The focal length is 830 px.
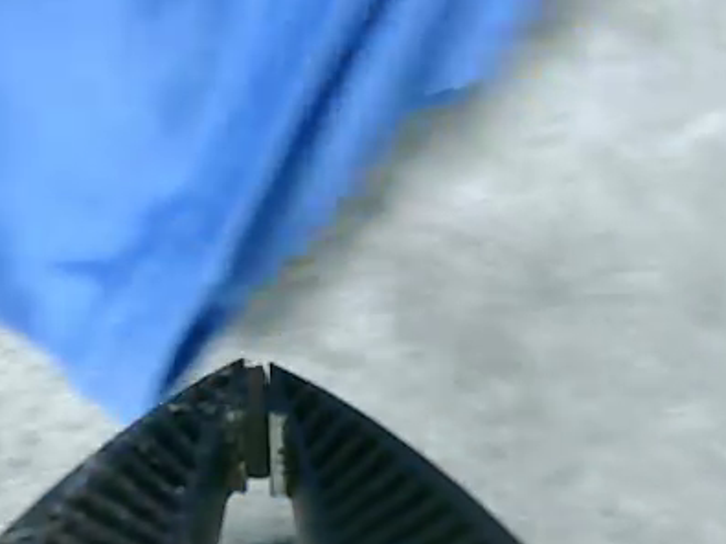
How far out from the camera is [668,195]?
0.518 feet

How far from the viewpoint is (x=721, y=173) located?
0.157 m

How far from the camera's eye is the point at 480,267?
16.0 cm

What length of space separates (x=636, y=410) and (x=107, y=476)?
0.116 metres

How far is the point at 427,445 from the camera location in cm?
17.5

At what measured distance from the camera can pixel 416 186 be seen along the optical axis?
0.152 meters

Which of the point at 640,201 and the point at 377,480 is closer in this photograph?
the point at 377,480

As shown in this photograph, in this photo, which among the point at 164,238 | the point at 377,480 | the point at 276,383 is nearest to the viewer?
the point at 377,480

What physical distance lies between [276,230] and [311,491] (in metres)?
0.058

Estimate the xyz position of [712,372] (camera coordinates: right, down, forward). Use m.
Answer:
(0.071, 0.020, 0.175)

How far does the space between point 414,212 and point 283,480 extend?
5.6 cm

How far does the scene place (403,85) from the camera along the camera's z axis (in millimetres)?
144

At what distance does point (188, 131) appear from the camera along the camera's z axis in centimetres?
14.4

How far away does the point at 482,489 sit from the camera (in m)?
0.181

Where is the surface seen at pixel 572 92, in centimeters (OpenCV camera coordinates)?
(3.7, -3.1, 14.8)

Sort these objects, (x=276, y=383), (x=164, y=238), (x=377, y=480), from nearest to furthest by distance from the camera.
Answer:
1. (x=377, y=480)
2. (x=276, y=383)
3. (x=164, y=238)

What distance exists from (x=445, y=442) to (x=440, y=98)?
0.236 ft

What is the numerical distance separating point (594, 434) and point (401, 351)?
0.047 m

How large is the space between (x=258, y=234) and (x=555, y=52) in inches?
2.40

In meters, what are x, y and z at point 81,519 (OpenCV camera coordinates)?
(-0.032, 0.028, 0.095)

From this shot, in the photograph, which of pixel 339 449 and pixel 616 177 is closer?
pixel 339 449

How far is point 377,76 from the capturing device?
0.470ft

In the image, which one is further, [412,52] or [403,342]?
[403,342]
